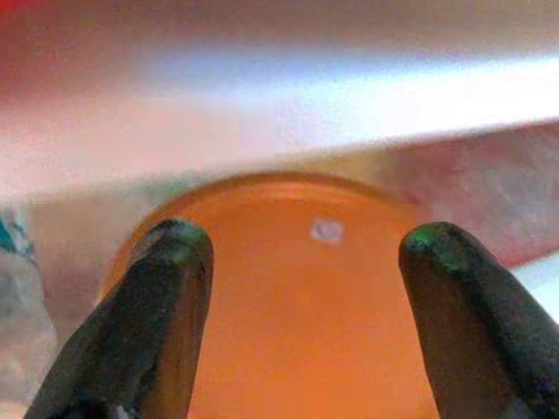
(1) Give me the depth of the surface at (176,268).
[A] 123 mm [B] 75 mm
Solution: [B] 75 mm
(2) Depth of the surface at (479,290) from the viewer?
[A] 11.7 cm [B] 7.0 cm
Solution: [B] 7.0 cm
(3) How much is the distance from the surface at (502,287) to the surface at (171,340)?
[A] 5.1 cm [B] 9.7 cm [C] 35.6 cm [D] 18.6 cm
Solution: [A] 5.1 cm
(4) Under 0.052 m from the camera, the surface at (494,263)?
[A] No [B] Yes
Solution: [A] No
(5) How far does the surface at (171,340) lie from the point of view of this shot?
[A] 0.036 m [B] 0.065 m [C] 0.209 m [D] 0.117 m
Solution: [B] 0.065 m
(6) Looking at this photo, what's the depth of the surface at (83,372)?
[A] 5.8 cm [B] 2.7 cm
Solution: [A] 5.8 cm
